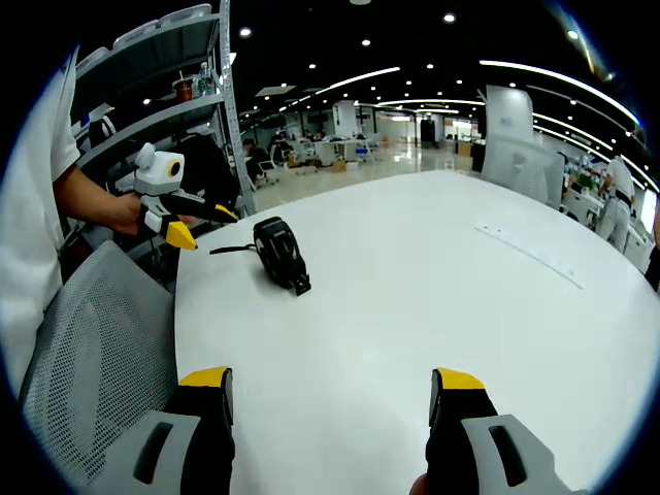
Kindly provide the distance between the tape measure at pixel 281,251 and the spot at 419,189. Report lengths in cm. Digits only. 48.8
